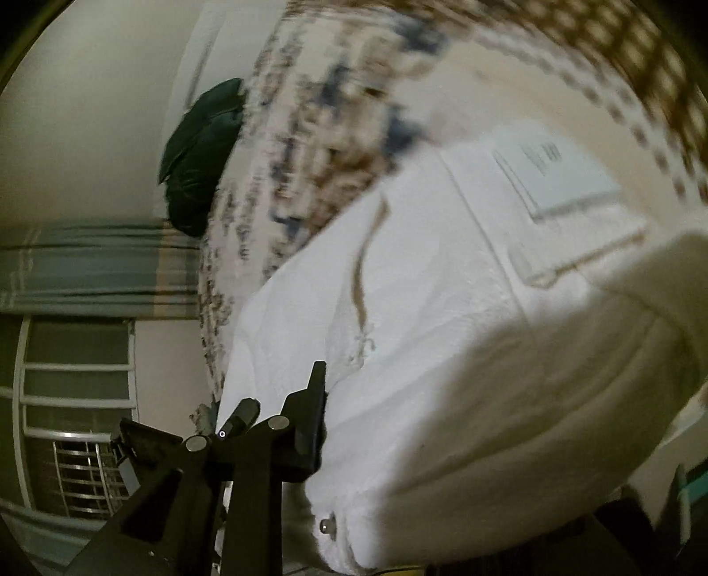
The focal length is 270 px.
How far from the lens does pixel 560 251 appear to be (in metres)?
0.102

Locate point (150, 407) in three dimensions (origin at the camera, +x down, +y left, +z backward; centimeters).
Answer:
(77.7, 146.4, -145.5)

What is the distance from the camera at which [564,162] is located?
0.309 ft

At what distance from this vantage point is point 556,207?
4.02 inches

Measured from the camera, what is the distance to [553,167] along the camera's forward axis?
100mm

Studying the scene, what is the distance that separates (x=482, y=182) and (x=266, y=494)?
170 millimetres

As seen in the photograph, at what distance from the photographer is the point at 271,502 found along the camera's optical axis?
0.050m

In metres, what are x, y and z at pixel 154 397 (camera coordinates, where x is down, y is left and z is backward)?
(0.715, 1.461, -1.517)

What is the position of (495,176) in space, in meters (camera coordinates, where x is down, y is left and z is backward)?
(-0.069, -0.080, -0.128)

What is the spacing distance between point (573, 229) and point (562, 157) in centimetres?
3.9

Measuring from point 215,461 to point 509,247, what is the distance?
153 millimetres

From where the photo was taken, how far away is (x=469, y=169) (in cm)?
14.1

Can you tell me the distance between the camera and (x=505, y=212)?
0.407 feet

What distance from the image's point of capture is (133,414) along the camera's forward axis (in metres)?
1.387

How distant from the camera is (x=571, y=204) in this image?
9.5 cm
